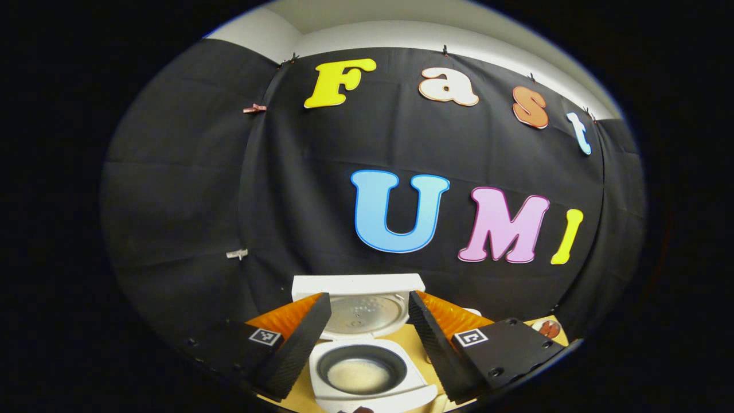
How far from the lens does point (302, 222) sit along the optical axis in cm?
66.3

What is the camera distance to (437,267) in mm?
602

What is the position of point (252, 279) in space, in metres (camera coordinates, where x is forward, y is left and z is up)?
(0.692, 0.553, -0.375)

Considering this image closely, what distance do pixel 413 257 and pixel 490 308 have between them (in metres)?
0.480

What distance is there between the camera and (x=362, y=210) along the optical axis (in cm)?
64.2

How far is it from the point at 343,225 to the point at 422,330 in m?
0.575

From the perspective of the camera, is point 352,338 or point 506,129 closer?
point 352,338

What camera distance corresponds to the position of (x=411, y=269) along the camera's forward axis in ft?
2.041

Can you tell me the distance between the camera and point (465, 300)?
22.88 inches

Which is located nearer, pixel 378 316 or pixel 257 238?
pixel 378 316

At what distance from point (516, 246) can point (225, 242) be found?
3.883ft

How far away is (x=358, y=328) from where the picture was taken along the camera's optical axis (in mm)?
347

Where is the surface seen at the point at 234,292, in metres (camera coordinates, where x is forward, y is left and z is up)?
(0.604, 0.625, -0.438)

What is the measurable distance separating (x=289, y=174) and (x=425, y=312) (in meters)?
0.687

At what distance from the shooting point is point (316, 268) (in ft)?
2.208

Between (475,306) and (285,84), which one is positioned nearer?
(475,306)

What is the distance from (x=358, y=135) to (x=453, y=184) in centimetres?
38.9

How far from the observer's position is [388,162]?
606 millimetres

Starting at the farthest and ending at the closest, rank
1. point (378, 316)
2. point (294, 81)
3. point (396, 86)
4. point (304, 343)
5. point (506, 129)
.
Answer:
1. point (294, 81)
2. point (396, 86)
3. point (506, 129)
4. point (378, 316)
5. point (304, 343)

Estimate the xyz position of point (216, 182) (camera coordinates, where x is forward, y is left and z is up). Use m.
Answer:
(0.544, 0.609, 0.127)

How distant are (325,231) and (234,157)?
54.7 cm

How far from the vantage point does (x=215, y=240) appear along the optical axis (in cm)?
55.5

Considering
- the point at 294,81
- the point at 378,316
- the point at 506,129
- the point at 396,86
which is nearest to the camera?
the point at 378,316
